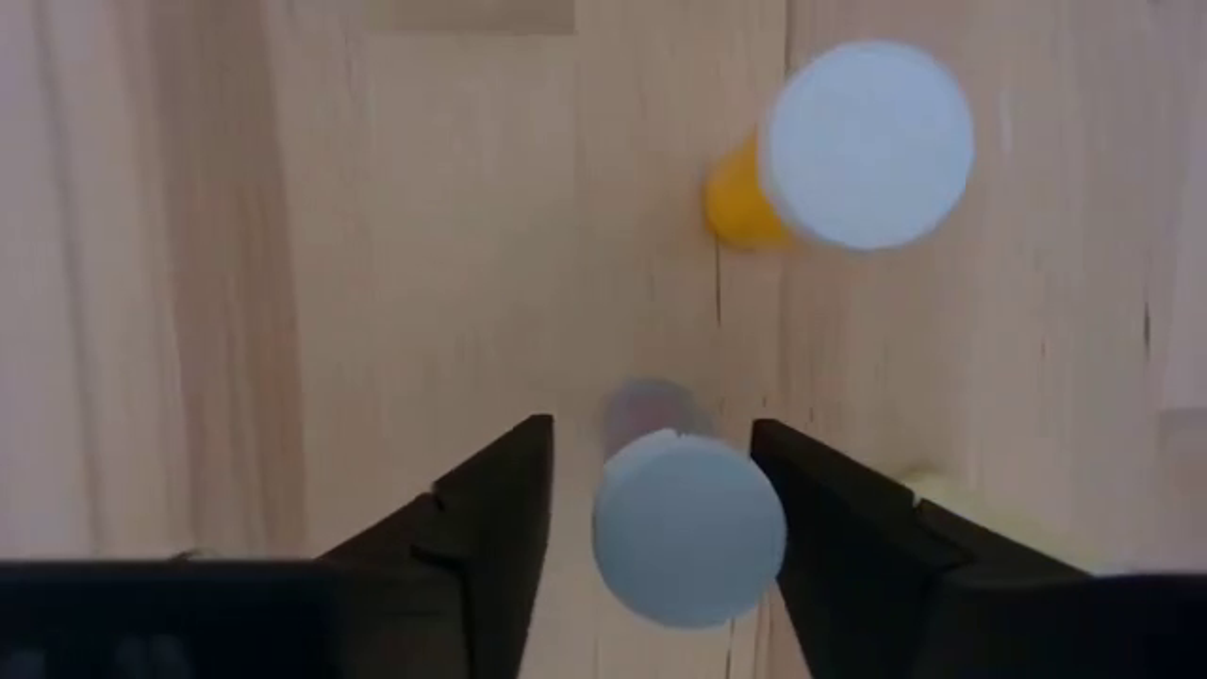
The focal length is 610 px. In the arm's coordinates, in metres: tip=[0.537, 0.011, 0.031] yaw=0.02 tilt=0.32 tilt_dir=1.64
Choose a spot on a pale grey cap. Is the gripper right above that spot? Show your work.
Pale grey cap: at (689, 529)
Spot straight below the gripper: (664, 451)
Gap right in the image ≈ 0.002 m
Gap up in the image ≈ -0.004 m
Image right, in the arm's axes = (cos(yaw), sin(yaw)) = (cos(0.02), sin(0.02)) = (1.000, 0.020)
Image up, in the arm's axes = (-sin(yaw), cos(yaw)) = (-0.020, 1.000)
Move = gap right × image right + gap up × image up = 0.002 × (1.000, 0.020) + (-0.004) × (-0.020, 1.000) = (0.002, -0.004) m
Goal = tip + move = (0.537, 0.011) + (0.002, -0.004) = (0.539, 0.007) m
Length of the move = √(0.002² + (-0.004)²) = 0.004 m
Lined up (within 0.02 m)? 0.004 < 0.02, so yes
